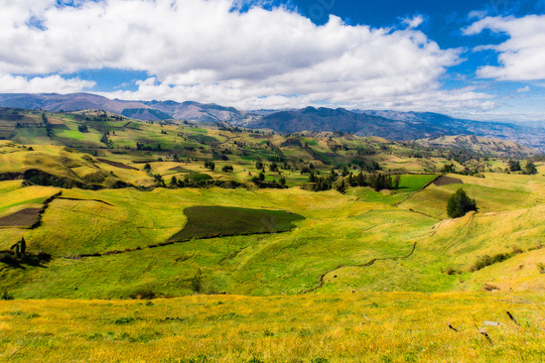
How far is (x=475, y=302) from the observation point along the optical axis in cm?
2764

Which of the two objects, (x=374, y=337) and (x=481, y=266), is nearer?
(x=374, y=337)

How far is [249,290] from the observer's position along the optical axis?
5532cm

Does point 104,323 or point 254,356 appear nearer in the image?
point 254,356

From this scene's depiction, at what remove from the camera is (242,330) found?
22.5 meters

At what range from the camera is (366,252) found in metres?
66.4

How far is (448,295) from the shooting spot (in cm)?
3379

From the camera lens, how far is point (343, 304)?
103 ft

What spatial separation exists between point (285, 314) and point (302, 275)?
3179 cm

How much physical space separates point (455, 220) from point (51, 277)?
7841cm

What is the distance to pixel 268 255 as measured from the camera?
234 ft

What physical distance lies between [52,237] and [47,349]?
231 feet

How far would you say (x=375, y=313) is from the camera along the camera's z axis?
26.2 metres

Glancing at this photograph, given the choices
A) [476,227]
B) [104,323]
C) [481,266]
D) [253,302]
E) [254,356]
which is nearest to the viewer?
[254,356]

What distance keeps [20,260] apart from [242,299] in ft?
169

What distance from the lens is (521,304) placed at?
76.6ft

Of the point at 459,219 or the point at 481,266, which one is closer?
the point at 481,266

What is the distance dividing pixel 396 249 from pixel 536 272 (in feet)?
96.2

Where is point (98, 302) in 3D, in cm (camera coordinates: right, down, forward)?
(-1924, 1311, 3829)

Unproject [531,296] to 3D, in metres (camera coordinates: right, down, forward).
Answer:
(20.19, 8.76, 26.83)

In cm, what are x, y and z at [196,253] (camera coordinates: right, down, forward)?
(-1710, 1568, 7606)

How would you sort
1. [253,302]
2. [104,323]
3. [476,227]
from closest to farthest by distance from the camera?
1. [104,323]
2. [253,302]
3. [476,227]

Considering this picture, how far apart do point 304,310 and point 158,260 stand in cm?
4855
